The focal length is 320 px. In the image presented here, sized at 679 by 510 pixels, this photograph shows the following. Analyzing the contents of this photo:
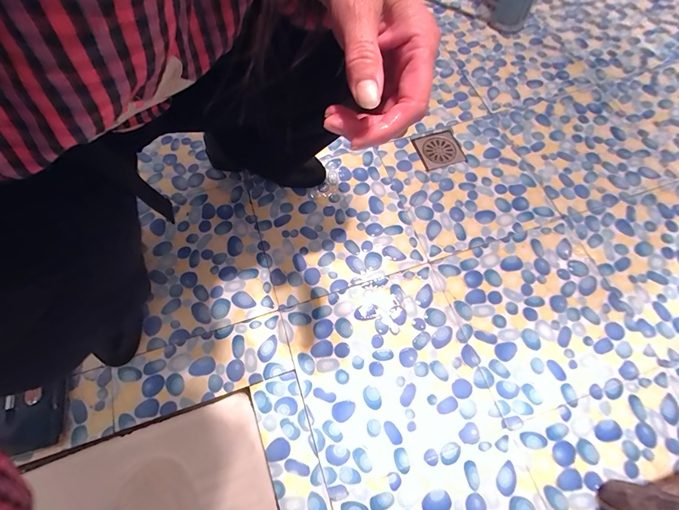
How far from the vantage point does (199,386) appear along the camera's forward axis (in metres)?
0.534

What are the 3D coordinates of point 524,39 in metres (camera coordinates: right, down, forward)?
(0.556, -0.647, 0.949)

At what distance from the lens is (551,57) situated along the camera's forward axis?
88.3cm

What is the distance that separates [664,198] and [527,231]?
33.1 cm

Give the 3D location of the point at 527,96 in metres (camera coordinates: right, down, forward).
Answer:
(0.466, -0.392, 0.784)

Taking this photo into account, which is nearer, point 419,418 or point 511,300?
point 419,418

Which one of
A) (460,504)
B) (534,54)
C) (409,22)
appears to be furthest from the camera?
(534,54)

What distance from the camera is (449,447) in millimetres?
500

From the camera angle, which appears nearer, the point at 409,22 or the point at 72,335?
the point at 409,22

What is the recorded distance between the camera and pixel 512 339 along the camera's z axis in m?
0.561

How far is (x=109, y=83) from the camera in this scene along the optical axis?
17.9 cm

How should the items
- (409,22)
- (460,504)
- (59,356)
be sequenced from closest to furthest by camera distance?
(409,22), (460,504), (59,356)

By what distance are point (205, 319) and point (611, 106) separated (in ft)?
3.565

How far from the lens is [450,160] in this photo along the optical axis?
716 millimetres

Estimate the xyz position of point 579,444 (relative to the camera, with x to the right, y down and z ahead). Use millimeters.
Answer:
(380, 299, 499)

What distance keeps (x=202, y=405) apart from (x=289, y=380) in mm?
151

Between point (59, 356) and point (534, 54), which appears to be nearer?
point (59, 356)

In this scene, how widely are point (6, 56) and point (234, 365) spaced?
489 millimetres

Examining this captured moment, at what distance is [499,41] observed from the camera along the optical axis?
0.885 m

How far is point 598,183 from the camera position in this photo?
2.280 feet

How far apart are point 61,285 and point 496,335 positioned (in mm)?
771

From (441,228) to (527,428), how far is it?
371mm

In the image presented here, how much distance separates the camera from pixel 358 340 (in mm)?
561
